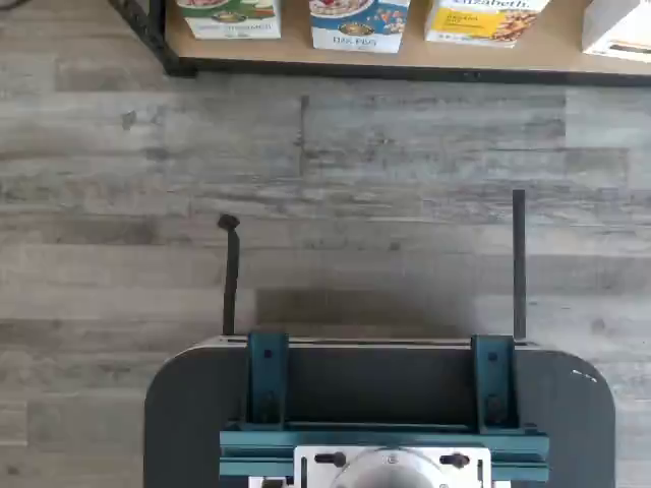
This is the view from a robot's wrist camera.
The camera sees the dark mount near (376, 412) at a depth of 66 centimeters.
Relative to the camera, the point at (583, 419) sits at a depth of 67 centimeters.
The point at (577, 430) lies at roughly 66 centimeters from the camera.
